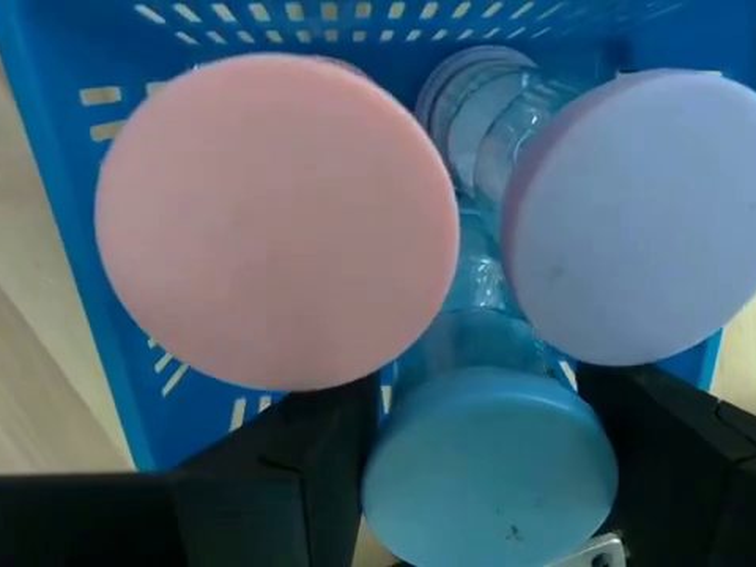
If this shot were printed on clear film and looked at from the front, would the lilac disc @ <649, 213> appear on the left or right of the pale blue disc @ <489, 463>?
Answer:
Right
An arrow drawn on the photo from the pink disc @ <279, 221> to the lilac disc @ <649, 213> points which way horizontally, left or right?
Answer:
Right
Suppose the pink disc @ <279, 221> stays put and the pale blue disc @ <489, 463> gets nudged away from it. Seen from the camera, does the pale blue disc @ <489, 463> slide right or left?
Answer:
Right
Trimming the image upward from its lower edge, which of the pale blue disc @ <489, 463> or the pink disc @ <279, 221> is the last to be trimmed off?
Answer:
The pink disc
